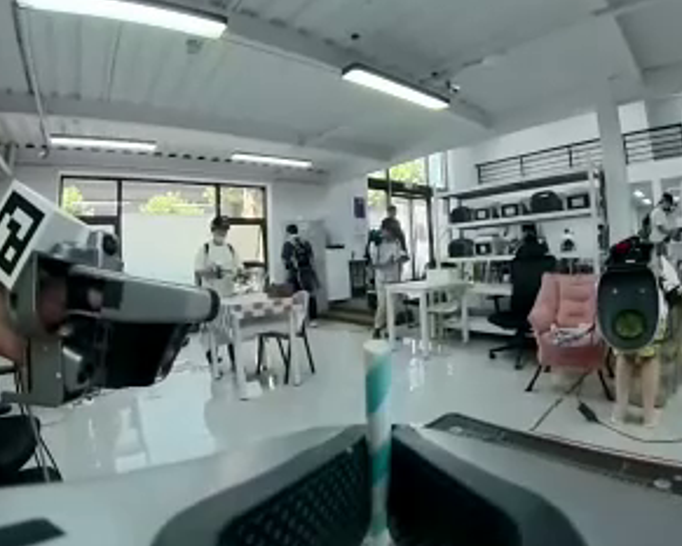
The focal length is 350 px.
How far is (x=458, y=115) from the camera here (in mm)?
3688

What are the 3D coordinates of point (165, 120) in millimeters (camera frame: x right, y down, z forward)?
(-2029, -1696, 3692)

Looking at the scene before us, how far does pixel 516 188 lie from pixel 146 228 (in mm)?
5398

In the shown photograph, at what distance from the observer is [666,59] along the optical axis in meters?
2.210

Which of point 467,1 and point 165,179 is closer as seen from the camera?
point 467,1

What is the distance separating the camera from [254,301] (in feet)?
9.220

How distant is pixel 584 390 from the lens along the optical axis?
87.24 inches

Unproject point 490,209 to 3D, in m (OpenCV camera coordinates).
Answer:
(1.734, -0.737, 3.829)

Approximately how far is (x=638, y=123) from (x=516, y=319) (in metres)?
7.538

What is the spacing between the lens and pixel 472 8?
81.62 inches

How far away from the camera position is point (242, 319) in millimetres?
2779

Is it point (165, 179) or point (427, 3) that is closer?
point (427, 3)

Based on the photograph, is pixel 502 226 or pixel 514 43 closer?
pixel 514 43

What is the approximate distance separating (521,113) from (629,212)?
1.766 m

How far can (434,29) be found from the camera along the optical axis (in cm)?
238.0

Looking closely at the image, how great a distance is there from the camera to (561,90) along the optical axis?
3.179 meters

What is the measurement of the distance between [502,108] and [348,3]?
2.597 meters

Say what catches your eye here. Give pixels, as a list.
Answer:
- teal-and-white striped straw [376, 472]
